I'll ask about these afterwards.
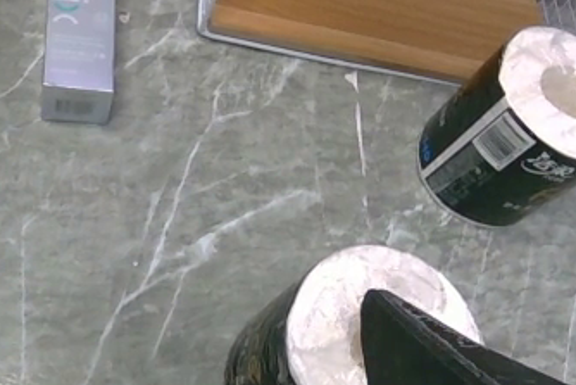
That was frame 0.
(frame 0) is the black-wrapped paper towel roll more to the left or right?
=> right
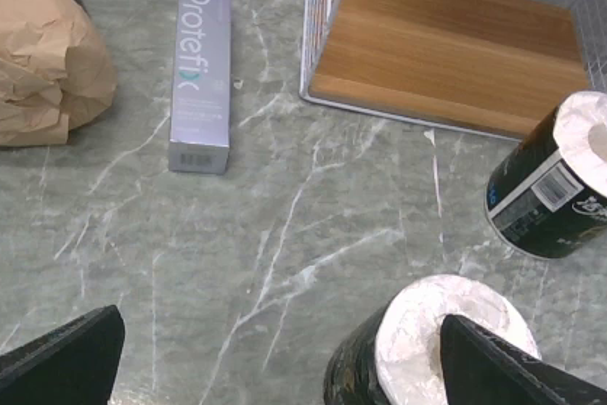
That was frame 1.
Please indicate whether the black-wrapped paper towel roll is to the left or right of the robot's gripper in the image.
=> right
